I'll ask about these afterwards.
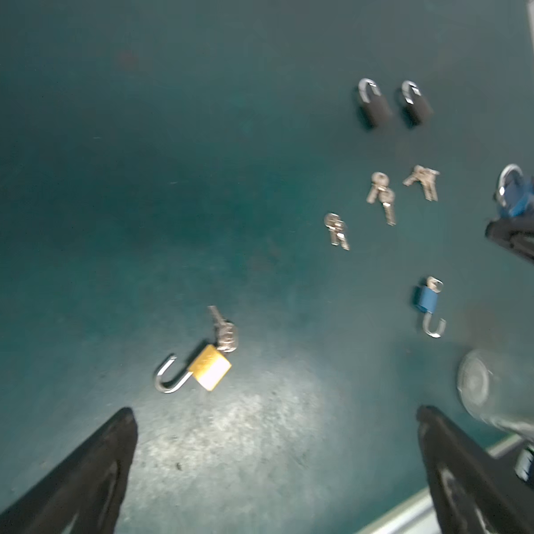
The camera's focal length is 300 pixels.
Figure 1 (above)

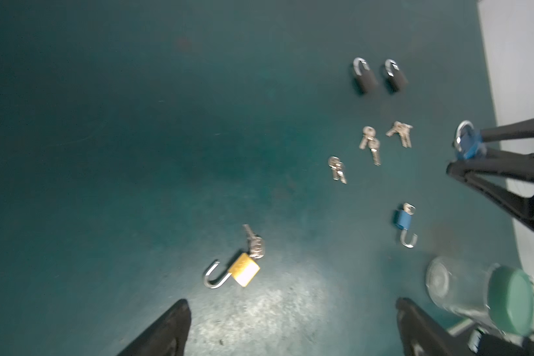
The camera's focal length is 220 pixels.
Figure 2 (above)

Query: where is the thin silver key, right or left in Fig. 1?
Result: right
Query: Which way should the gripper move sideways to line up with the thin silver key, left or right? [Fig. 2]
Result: right
